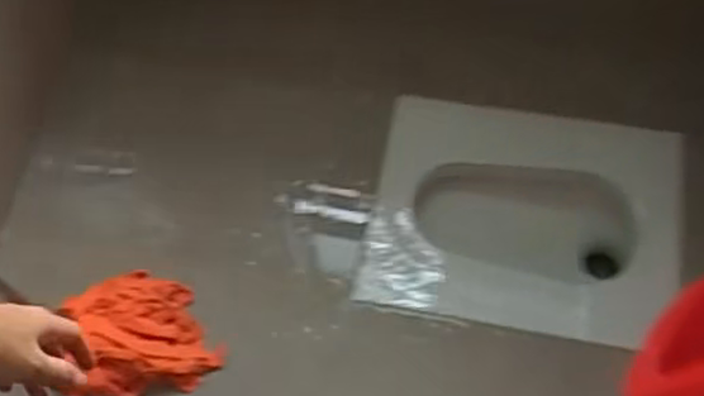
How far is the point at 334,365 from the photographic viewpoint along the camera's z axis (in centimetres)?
153.6

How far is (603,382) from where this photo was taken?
57.07 inches

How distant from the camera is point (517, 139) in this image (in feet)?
5.71

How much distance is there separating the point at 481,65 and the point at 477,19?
0.11 meters

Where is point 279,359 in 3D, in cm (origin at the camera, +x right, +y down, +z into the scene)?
(-13.3, 29.5, 153.9)

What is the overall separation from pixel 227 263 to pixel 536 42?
0.80 m

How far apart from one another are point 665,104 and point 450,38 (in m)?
0.45

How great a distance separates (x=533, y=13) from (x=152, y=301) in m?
0.99

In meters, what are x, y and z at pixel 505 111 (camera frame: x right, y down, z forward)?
(0.321, -0.180, 1.792)

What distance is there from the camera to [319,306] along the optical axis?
5.128 feet

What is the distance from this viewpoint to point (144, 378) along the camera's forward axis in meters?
1.48

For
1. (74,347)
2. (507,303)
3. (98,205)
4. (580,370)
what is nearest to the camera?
(74,347)

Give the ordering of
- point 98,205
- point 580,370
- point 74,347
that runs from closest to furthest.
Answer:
point 74,347 < point 580,370 < point 98,205

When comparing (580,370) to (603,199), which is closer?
(580,370)

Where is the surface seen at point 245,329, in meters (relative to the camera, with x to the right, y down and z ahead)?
(-0.198, 0.244, 1.564)

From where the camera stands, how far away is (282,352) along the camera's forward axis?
154.4 centimetres

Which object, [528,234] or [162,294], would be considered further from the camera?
[528,234]

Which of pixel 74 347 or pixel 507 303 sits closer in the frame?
pixel 74 347

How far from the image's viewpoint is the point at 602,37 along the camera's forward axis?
1.78m

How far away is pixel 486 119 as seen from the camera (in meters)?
1.77

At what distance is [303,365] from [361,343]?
0.11m

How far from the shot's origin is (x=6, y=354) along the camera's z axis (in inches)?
23.10

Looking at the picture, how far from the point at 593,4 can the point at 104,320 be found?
117.3 cm
